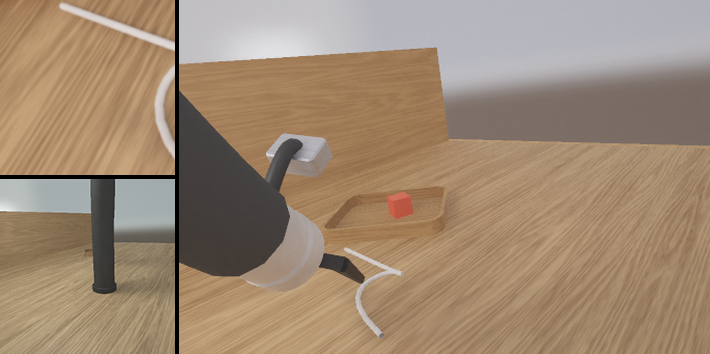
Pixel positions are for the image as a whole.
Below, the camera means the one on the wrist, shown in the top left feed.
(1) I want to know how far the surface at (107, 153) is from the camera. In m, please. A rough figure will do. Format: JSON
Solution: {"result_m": 0.20}
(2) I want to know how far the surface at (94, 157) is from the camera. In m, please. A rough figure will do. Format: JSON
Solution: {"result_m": 0.20}
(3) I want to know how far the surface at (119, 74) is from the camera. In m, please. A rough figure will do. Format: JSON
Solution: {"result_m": 0.23}
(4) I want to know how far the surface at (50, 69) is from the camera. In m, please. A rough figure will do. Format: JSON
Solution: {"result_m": 0.25}
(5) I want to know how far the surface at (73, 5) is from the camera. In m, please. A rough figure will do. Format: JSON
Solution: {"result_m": 0.28}
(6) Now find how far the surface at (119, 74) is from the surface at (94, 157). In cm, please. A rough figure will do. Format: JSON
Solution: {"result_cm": 6}
